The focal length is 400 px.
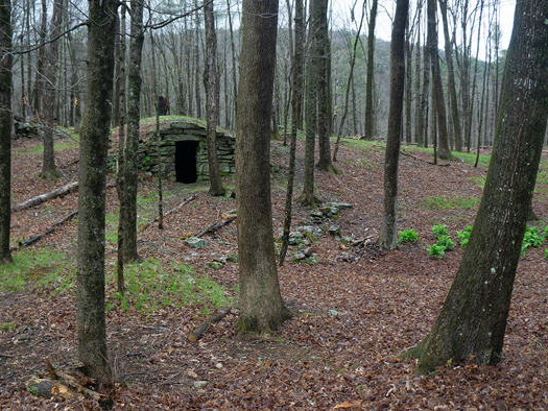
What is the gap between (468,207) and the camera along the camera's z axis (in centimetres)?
1469

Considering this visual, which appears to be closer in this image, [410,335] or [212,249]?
[410,335]

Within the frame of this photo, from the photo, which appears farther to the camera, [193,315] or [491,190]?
[193,315]

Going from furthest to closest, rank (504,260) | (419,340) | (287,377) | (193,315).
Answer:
(193,315)
(419,340)
(287,377)
(504,260)

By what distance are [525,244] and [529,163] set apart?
8.19 metres

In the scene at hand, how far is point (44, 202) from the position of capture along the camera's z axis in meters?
12.3

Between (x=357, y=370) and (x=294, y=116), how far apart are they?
5.49 m

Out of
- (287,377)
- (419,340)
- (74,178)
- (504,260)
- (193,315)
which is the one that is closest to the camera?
(504,260)

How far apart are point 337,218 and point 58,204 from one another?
8.78 metres

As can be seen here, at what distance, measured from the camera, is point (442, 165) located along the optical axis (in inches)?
801

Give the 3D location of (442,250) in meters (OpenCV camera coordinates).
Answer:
(4.09, 1.11, 10.06)

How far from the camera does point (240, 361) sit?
4735 mm

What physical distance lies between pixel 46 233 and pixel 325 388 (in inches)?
336

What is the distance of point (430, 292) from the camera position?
743 centimetres

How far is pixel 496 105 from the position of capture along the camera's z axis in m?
25.1

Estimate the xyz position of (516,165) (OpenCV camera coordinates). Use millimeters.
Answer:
(2066, -344, 3553)

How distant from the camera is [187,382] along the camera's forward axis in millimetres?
4195

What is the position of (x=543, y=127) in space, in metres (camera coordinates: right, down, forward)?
(2.30, -0.67, 3.56)

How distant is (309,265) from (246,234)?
14.1 ft

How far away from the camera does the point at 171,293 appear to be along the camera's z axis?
658 cm

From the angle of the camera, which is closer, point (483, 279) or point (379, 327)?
point (483, 279)

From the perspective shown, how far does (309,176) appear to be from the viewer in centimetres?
1301

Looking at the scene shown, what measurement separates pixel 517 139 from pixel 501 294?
1370mm
